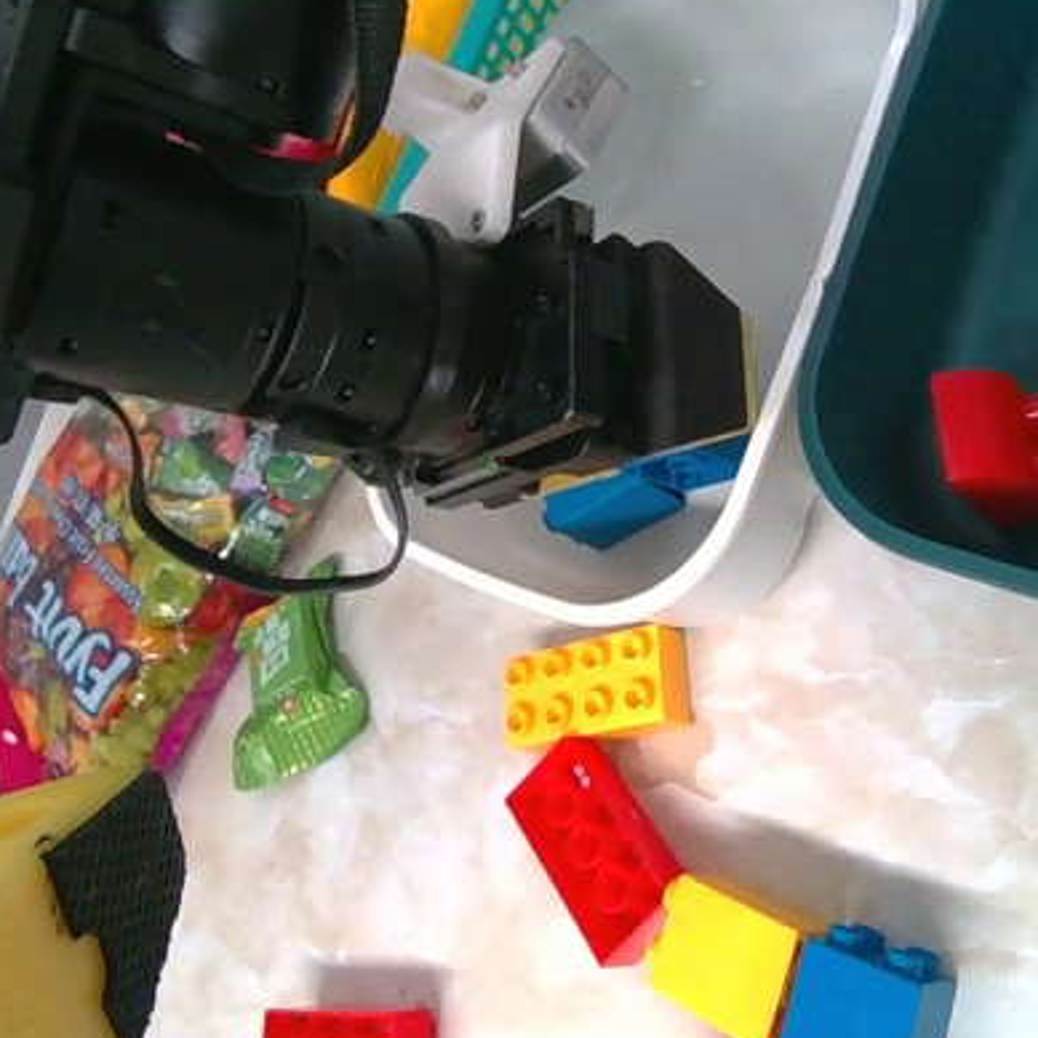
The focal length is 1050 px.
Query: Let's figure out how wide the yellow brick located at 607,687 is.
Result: 3.1 centimeters
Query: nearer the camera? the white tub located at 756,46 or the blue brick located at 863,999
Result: the blue brick
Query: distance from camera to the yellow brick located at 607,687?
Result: 34.8 centimeters
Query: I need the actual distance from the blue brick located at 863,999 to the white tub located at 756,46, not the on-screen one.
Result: 33.3 centimeters
